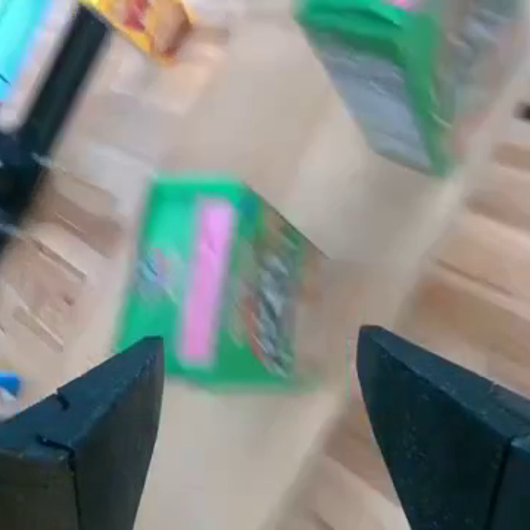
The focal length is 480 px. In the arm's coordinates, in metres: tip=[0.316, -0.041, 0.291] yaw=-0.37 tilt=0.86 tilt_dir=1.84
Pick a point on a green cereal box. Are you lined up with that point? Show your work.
Green cereal box: at (225, 258)
Going straight down, the gripper lands at: (458, 390)
Gap right in the image: about -0.030 m
Gap up in the image: about 0.036 m
Image right, in the arm's axes = (cos(yaw), sin(yaw)) = (cos(-0.37), sin(-0.37)) = (0.932, -0.362)
Image up, in the arm's axes = (-sin(yaw), cos(yaw)) = (0.362, 0.932)
Move = gap right * image right + gap up * image up = -0.030 * (0.932, -0.362) + 0.036 * (0.362, 0.932) = (-0.015, 0.044) m
Target = tip + move = (0.316, -0.041) + (-0.015, 0.044) = (0.301, 0.003) m
Length of the move = sqrt((-0.015)^2 + 0.044^2) = 0.046 m
Lined up (within 0.02 m)? 0.046 >= 0.02, so no
